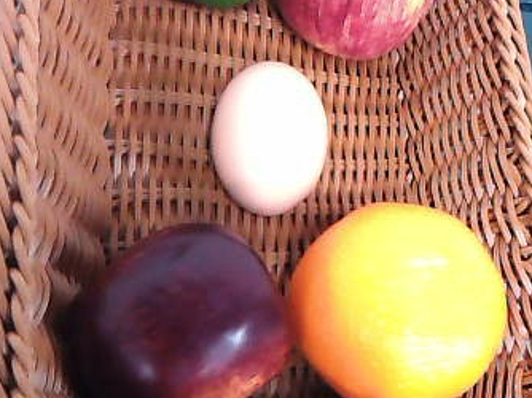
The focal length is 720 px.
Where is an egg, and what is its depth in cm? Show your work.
Position in the image: (271, 129)
Endpoints: (269, 62), (269, 214)
Size in pixels = 214 − 62 = 152 px
True size ≈ 5.7 cm
Distance from the camera = focal length × true size / size in pixels = 720 × 5.7 / 152 = 27.0 cm
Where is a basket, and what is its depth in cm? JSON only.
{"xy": [112, 70], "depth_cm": 29.2}
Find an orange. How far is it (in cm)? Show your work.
Position in the image: (399, 292)
Endpoints: (336, 223), (462, 391)
Size in pixels = √((462 − 336)² + (391 − 223)²) = 210 px
True size ≈ 7.3 cm
Distance from the camera = focal length × true size / size in pixels = 720 × 7.3 / 210 = 25.0 cm
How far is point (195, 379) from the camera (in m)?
0.211
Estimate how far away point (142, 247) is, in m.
0.220
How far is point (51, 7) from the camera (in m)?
0.244
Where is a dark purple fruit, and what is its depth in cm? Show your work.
Position in the image: (182, 331)
Endpoints: (78, 377), (272, 280)
Size in pixels = √((272 − 78)² + (377 − 280)²) = 217 px
True size ≈ 6.5 cm
Distance from the camera = focal length × true size / size in pixels = 720 × 6.5 / 217 = 21.6 cm
